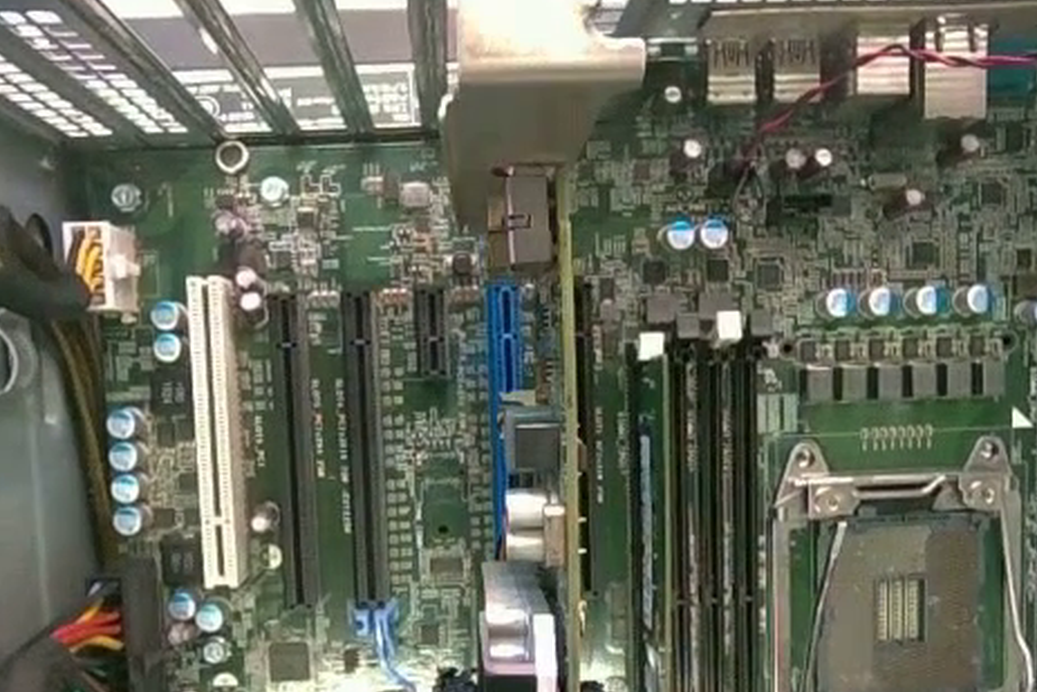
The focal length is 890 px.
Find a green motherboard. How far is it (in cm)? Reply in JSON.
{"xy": [323, 229], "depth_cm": 25.1}
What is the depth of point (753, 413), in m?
0.252
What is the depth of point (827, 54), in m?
0.237
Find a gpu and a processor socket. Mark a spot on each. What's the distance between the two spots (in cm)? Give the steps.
Gpu: pixel (520, 664), depth ≈ 13.2 cm
Processor socket: pixel (894, 608), depth ≈ 26.4 cm
Offset across the image ≈ 12.0 cm
Depth offset = 26.4 − 13.2 = 13.2 cm
Straight-line distance = √(offset across the image² + depth offset²) = √(12.0² + 13.2²) = 17.8 cm
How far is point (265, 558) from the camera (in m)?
0.256
